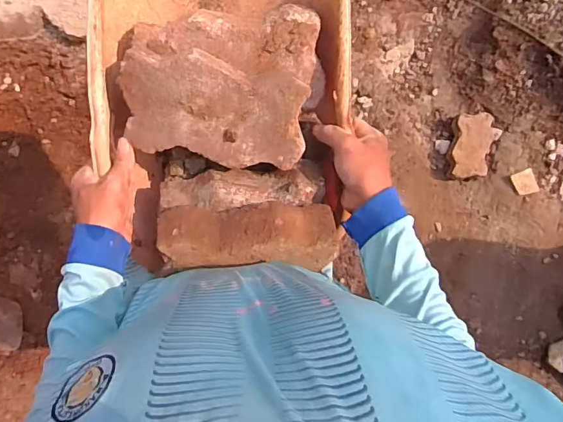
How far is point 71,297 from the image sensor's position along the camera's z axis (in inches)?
17.07

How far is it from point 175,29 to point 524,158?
1354mm

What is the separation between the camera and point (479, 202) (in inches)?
61.09

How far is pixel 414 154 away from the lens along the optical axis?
1521 millimetres

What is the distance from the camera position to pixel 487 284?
5.086 ft

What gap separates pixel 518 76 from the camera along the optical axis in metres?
1.457

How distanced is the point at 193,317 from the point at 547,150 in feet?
4.968

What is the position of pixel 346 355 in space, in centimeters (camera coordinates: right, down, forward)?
(3.8, 8.6, 26.9)

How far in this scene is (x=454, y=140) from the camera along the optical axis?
1508 mm

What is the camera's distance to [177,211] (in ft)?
1.618

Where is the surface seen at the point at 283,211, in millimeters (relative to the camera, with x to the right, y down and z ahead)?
(1, 1, 514)

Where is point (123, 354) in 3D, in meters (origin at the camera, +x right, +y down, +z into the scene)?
(-0.102, 0.093, 0.283)

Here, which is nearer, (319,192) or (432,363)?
(432,363)

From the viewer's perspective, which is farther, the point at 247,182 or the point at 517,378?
the point at 247,182

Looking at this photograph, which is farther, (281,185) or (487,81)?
(487,81)

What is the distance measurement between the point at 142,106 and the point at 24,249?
1089 millimetres

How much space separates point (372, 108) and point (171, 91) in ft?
3.840

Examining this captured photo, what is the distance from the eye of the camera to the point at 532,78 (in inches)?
57.26

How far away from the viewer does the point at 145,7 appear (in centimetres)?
55.1

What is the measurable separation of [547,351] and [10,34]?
1925 mm

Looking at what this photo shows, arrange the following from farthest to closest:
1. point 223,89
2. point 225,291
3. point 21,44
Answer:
point 21,44 > point 223,89 > point 225,291

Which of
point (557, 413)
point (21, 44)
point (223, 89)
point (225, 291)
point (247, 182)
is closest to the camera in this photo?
point (557, 413)

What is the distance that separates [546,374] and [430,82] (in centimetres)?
106.5
